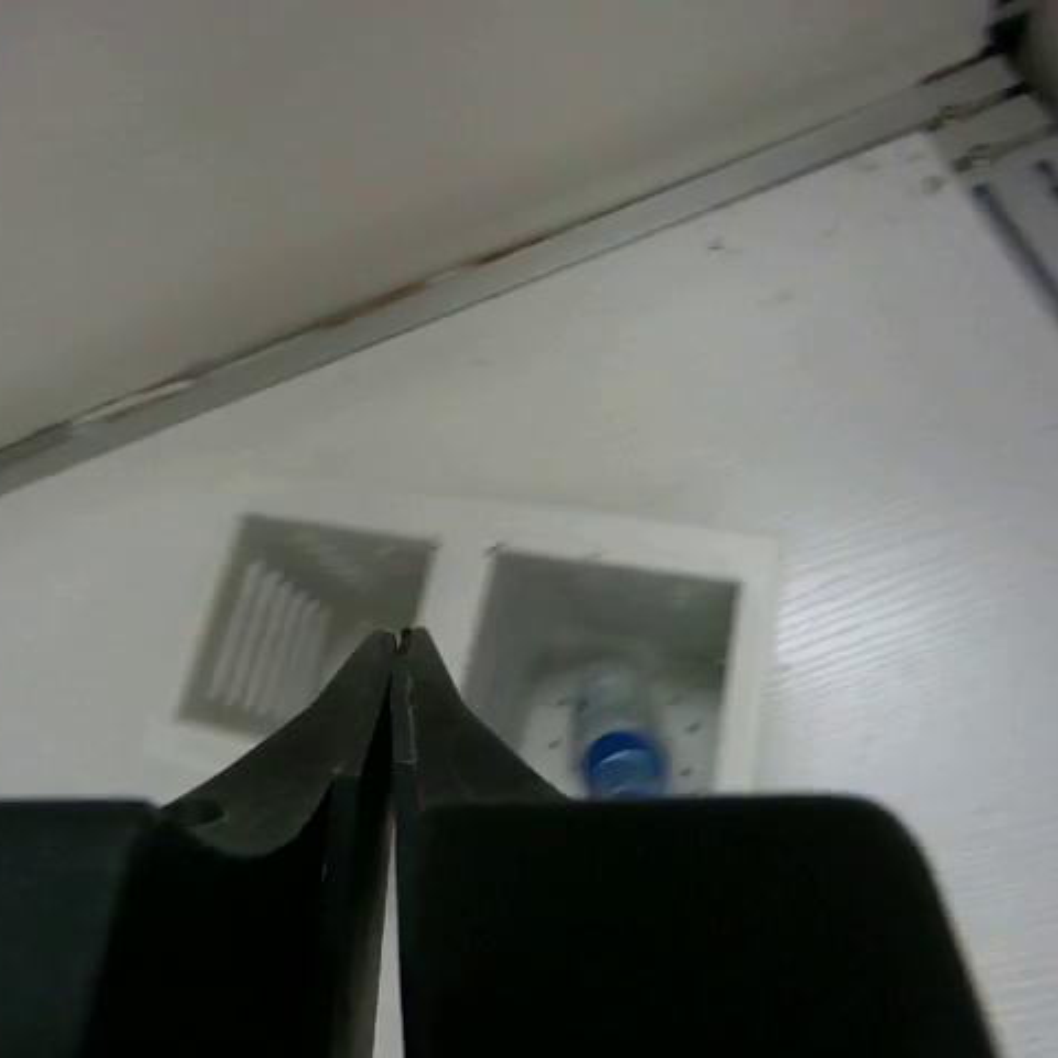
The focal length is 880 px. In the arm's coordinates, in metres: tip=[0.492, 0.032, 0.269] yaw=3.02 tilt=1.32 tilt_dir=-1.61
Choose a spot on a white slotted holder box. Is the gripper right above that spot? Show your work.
White slotted holder box: pixel (525, 594)
Spot straight below the gripper: (601, 812)
Offset right in the picture ≈ -0.005 m
Offset up in the picture ≈ 0.060 m
Picture right, in the arm's axes = (cos(yaw), sin(yaw)) = (cos(3.02), sin(3.02)) = (-0.993, 0.121)
Picture up, in the arm's axes = (-sin(yaw), cos(yaw)) = (-0.121, -0.993)
Move = offset right × picture right + offset up × picture up = -0.005 × (-0.993, 0.121) + 0.060 × (-0.121, -0.993) = (-0.002, -0.060) m
Target = tip + move = (0.492, 0.032) + (-0.002, -0.060) = (0.490, -0.028) m
Length of the move = √((-0.002)² + (-0.060)²) = 0.060 m
Lined up (within 0.02 m)? 0.060 ≥ 0.02, so no
